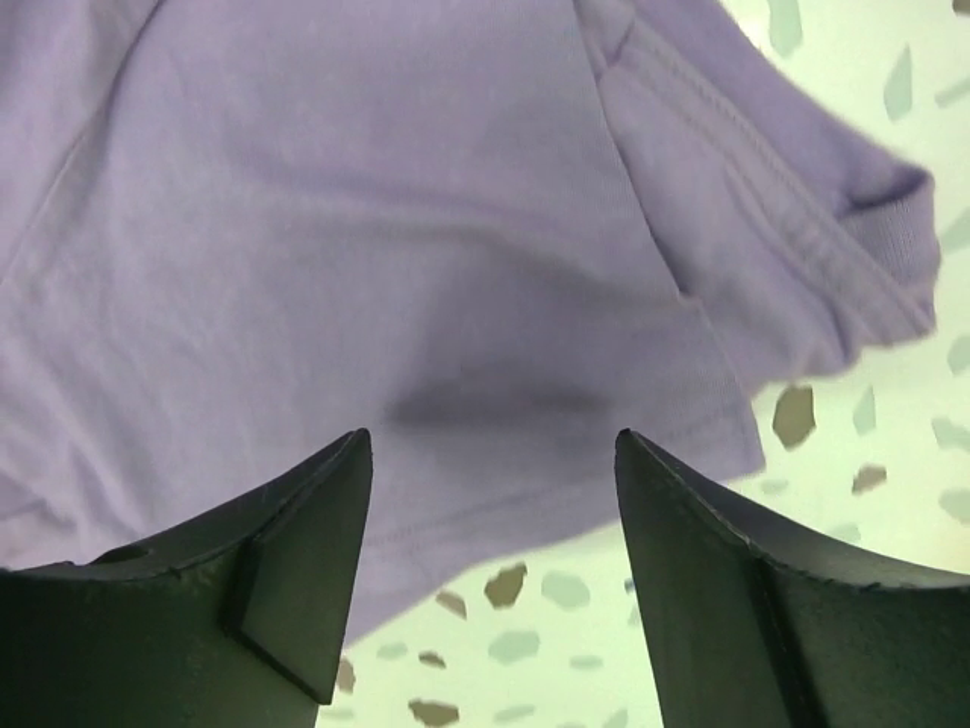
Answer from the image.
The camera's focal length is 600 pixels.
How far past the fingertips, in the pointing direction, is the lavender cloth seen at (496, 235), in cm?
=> 4.3
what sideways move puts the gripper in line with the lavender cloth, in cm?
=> right: 0.1
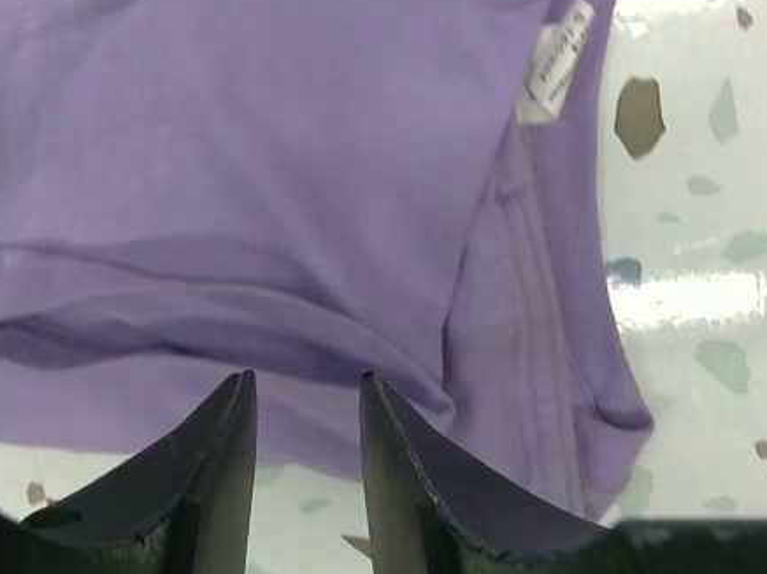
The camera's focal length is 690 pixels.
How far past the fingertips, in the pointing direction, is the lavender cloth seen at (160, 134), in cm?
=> 9.9
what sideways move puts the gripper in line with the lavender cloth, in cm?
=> left: 4.6
